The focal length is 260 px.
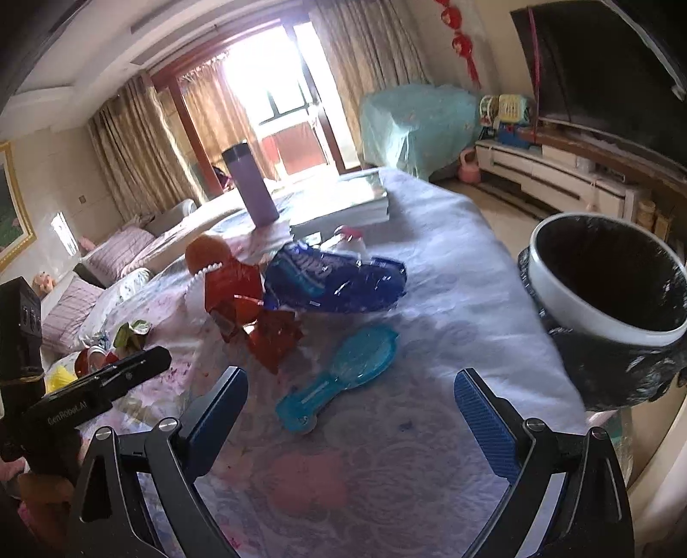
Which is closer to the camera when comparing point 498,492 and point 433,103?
point 498,492

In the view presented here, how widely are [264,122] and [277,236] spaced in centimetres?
335.9

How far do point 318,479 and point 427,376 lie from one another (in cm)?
9.1

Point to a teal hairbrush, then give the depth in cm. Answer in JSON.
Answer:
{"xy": [339, 378], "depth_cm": 16.5}

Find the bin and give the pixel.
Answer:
[610, 283]

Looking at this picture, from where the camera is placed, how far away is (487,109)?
3.751 ft

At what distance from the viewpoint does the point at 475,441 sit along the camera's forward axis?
111mm

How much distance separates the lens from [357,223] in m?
0.355

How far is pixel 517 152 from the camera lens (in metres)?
1.010

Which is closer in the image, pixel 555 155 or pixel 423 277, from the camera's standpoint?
pixel 423 277

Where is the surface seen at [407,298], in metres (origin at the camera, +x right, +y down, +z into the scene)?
(0.047, 0.003, 0.210)

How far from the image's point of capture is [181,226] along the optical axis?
1.623 metres

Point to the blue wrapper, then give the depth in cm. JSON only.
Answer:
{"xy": [339, 279], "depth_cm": 18.1}

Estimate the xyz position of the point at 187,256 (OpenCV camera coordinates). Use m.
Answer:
(-0.266, -0.062, 0.376)

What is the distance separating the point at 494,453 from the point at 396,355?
0.358 feet

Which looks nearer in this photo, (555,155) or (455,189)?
(555,155)

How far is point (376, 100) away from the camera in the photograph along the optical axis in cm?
163.4

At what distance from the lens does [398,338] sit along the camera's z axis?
0.601 feet

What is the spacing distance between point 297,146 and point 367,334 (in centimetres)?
350.4

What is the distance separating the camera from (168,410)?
195 millimetres
